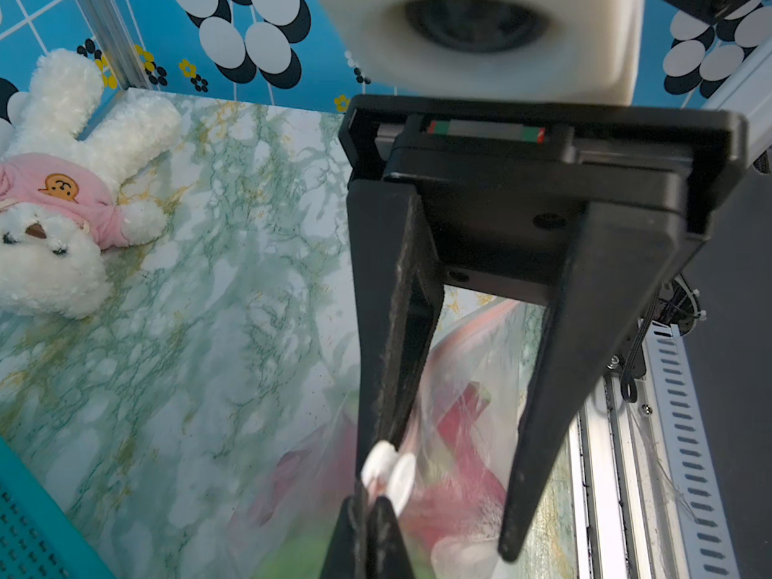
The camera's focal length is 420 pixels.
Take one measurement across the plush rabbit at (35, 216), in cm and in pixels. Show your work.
Real size ≈ 30.1 cm
Edges: (20, 312), (63, 50)
Size in pixels = √((63 − 20)² + (312 − 50)²) = 266 px
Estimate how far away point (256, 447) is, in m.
0.40
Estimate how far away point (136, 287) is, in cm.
49.5
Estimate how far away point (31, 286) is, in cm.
41.7
